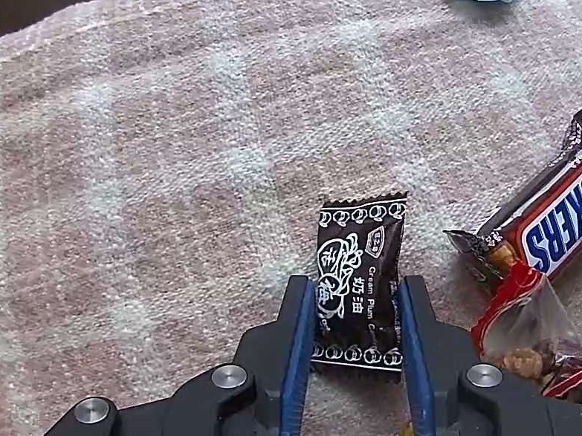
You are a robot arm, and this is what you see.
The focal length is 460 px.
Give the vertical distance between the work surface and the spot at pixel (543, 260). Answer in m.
Around 0.019 metres.
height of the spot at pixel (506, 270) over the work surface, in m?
Around 0.018 metres.
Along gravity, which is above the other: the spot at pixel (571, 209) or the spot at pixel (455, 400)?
The spot at pixel (455, 400).
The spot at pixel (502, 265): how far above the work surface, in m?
Around 0.018 metres.
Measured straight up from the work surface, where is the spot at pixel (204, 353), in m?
Around 0.000 metres.
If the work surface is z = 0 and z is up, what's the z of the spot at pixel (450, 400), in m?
Around 0.051 metres.
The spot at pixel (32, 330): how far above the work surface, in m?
Around 0.000 metres.
